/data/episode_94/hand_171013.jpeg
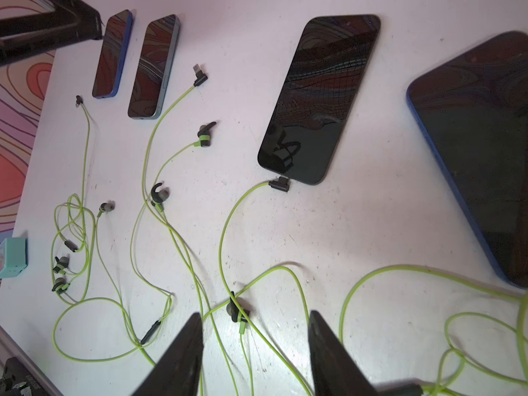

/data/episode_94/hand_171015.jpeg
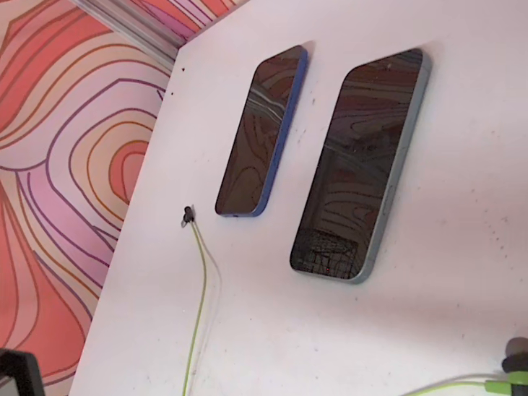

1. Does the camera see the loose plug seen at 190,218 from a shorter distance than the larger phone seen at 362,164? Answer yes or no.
no
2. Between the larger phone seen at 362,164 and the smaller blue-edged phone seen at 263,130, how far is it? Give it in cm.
about 13.9 cm
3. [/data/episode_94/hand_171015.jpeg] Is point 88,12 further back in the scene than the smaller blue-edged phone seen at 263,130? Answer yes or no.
yes
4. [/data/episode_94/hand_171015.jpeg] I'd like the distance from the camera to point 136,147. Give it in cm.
about 74.5 cm
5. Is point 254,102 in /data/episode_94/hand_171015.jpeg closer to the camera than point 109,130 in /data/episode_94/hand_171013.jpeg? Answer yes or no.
no
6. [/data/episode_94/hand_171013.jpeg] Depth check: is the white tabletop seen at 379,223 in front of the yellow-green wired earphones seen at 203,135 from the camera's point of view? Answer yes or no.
yes
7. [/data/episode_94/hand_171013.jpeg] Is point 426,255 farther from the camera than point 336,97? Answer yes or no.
no
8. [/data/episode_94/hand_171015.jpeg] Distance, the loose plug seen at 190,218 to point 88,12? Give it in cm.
about 38.4 cm
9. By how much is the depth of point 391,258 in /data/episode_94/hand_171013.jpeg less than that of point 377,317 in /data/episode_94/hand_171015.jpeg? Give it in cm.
11.2 cm
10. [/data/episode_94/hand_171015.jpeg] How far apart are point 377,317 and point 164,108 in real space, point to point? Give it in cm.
about 50.0 cm
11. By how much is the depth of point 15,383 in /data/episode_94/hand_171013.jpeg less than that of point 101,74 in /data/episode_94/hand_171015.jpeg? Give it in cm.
36.7 cm
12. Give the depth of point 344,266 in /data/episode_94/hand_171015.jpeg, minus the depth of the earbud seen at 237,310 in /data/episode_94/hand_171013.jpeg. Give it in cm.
10.0 cm
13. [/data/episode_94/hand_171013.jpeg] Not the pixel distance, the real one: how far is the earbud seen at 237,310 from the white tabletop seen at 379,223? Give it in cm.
about 14.8 cm
